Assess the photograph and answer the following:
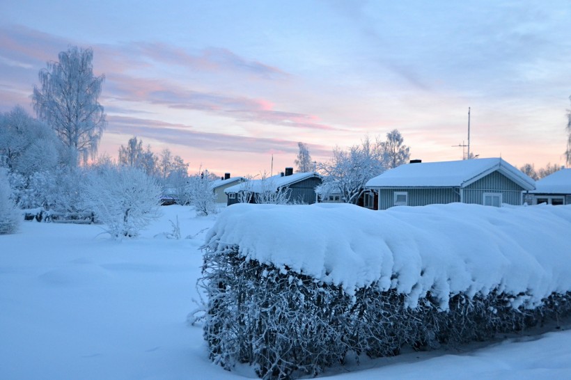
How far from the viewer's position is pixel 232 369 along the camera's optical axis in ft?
14.4

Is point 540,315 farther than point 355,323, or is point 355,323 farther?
point 540,315

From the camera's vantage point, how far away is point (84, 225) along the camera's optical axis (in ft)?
88.8

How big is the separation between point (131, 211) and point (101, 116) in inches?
970

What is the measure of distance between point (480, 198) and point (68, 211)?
27511 millimetres

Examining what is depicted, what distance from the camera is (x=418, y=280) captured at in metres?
4.30

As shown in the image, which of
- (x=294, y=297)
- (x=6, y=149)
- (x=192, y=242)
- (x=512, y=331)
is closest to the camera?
(x=294, y=297)

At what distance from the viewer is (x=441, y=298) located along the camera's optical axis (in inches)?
176

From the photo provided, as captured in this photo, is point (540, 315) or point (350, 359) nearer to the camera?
point (350, 359)

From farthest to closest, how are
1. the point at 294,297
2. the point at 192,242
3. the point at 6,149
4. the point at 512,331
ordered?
the point at 6,149, the point at 192,242, the point at 512,331, the point at 294,297

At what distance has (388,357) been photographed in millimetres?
4551

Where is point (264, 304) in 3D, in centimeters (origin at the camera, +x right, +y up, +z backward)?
(-20, -109, -399)

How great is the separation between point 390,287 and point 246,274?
1447mm

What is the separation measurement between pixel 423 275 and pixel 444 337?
114 centimetres

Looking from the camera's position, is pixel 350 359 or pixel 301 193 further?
pixel 301 193

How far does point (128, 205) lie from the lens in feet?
56.7

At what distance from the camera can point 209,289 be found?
14.9 feet

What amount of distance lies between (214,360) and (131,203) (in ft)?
45.6

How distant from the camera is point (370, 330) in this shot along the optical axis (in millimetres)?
4238

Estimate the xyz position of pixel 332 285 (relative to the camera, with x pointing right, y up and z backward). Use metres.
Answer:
(0.45, -0.91, -3.97)

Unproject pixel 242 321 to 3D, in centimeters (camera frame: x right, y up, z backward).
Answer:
(-43, -131, -417)

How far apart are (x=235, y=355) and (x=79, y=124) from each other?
38.2 m

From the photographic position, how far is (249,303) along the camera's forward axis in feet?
13.5
